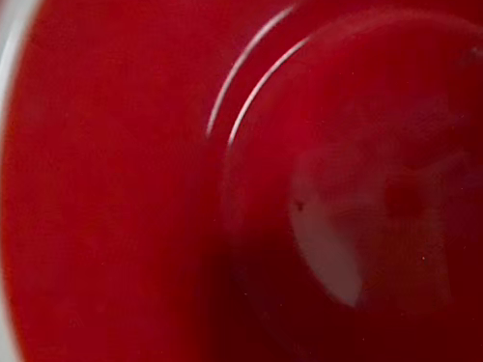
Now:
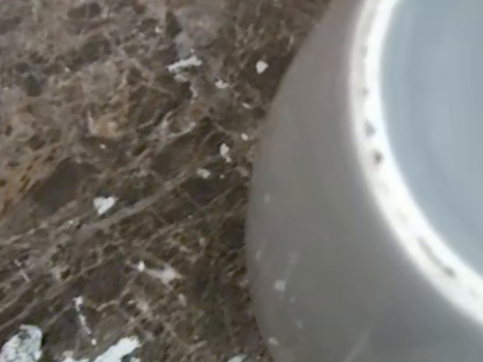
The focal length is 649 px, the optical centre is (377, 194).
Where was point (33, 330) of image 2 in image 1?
out of view
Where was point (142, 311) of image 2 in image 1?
out of view
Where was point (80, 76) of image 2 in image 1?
out of view
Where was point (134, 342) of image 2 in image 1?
out of view
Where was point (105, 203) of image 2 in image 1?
out of view
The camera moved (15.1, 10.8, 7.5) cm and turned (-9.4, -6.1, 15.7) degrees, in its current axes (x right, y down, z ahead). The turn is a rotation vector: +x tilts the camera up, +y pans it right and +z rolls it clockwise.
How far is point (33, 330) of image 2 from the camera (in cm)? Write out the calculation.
Match in image 1: out of view, so can't triangulate
Depth ≈ 14.8 cm
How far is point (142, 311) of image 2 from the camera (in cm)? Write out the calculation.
Match in image 1: out of view, so can't triangulate
Depth ≈ 15.4 cm
